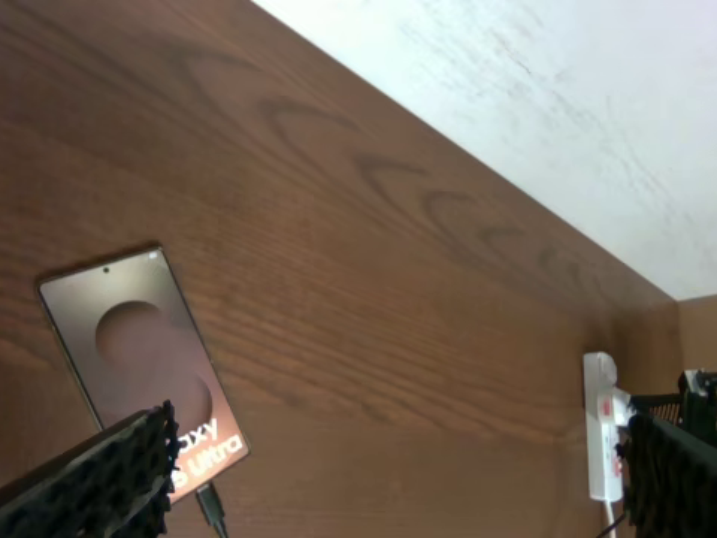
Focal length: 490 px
**Question:** Measure the gap from the fingertips to the phone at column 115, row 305.
Options: 6.3 cm | 29.3 cm | 13.6 cm | 63.2 cm
**Answer:** 29.3 cm

